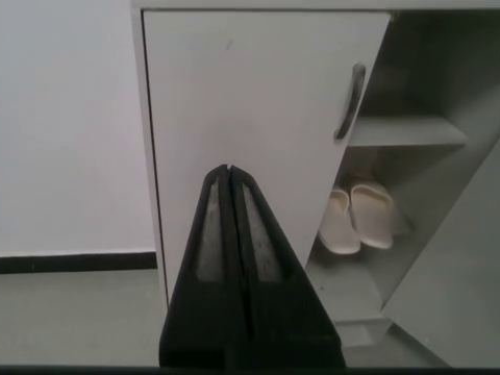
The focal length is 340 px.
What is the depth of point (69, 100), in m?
0.624
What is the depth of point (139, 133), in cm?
67.1
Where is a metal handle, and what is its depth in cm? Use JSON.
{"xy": [358, 68], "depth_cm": 34.4}
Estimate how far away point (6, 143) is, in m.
0.671
